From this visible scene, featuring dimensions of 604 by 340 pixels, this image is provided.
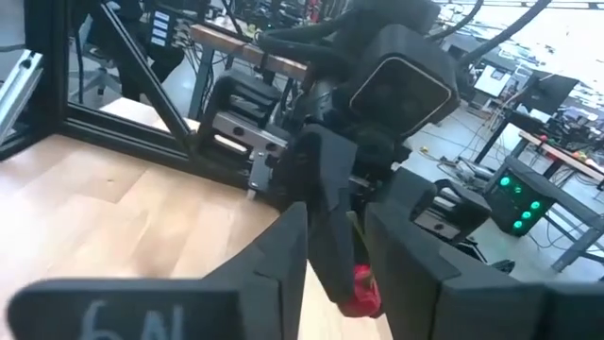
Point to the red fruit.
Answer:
[360, 289]

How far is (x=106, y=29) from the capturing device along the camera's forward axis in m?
0.401

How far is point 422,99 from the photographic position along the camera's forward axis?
174mm

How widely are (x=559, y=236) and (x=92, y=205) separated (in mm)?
4062

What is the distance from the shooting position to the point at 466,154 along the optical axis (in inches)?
172.13

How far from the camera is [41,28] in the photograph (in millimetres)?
370

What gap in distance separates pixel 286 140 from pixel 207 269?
22.9cm

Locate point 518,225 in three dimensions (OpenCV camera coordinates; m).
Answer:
(2.148, 0.563, 3.004)

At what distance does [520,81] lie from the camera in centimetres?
396.3

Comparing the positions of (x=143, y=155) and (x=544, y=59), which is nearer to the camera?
(x=143, y=155)

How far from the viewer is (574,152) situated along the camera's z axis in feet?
9.771

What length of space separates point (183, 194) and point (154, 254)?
0.391 ft

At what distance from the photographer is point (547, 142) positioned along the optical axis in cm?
313.5

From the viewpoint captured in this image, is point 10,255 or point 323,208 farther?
point 10,255

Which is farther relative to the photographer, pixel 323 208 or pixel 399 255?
pixel 323 208

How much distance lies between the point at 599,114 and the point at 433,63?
430.8 centimetres

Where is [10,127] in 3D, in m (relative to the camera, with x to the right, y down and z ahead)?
(-0.368, -0.051, 0.380)

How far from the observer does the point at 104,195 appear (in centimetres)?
38.2
